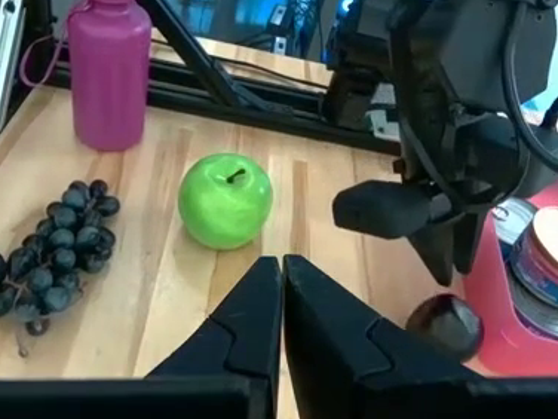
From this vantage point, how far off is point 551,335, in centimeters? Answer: about 41.8 cm
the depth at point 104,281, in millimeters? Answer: about 378 mm
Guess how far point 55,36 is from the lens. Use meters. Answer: about 0.484 m
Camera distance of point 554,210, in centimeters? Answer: about 45.4 cm
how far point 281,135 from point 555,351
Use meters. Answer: about 0.340 m
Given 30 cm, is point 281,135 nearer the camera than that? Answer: no
